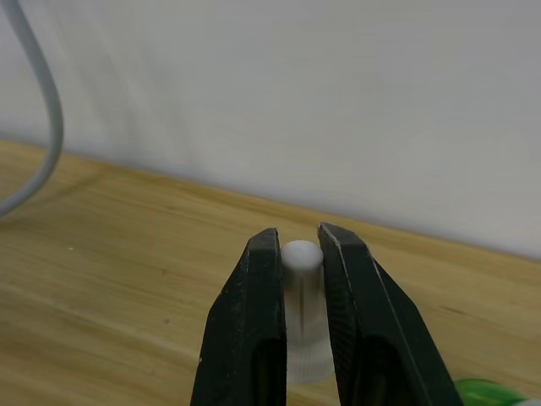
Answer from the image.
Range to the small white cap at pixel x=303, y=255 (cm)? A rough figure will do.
Approx. 9 cm

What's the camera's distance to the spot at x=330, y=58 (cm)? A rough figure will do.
Approx. 15 cm

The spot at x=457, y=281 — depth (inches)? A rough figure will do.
Approx. 7 in

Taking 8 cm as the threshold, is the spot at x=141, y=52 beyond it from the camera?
Yes

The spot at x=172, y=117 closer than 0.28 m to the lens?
Yes

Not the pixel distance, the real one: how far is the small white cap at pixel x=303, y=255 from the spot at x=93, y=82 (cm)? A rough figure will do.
Approx. 19 cm

